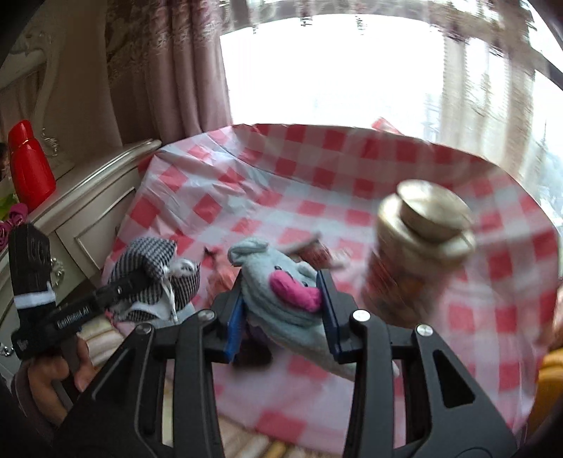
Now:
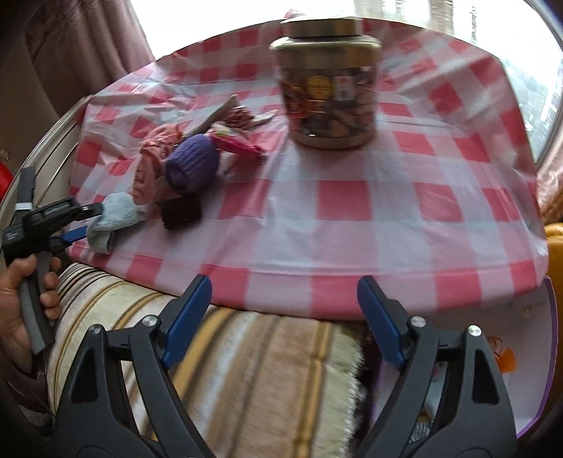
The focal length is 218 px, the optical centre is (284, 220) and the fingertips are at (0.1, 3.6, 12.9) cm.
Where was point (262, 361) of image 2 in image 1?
out of view
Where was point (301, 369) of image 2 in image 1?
out of view
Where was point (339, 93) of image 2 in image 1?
[422, 294]
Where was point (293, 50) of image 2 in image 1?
[399, 242]
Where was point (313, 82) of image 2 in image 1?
[407, 281]
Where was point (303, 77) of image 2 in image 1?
[400, 273]
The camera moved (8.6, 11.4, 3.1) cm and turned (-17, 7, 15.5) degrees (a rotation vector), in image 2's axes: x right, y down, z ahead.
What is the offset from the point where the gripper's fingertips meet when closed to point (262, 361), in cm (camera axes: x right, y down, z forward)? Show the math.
Same point in image 1: out of view, so can't triangulate
Estimated depth ≈ 12.2 cm
Right of the camera ≈ -1.5 cm
Down from the camera ≈ 9.4 cm
Offset = (right, down, depth) − fingertips = (-1.5, 9.4, 12.2) − (0.1, 3.6, 12.9) = (-1.6, 5.8, -0.7) cm
Is that point where the fingertips would close? no
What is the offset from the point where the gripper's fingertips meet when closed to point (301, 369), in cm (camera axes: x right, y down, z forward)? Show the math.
Same point in image 1: out of view, so can't triangulate
Estimated depth ≈ 12.1 cm
Right of the camera ≈ 1.1 cm
Down from the camera ≈ 10.0 cm
Offset = (right, down, depth) − fingertips = (1.1, 10.0, 12.1) − (0.1, 3.6, 12.9) = (1.0, 6.4, -0.8) cm
Is that point where the fingertips would close? no
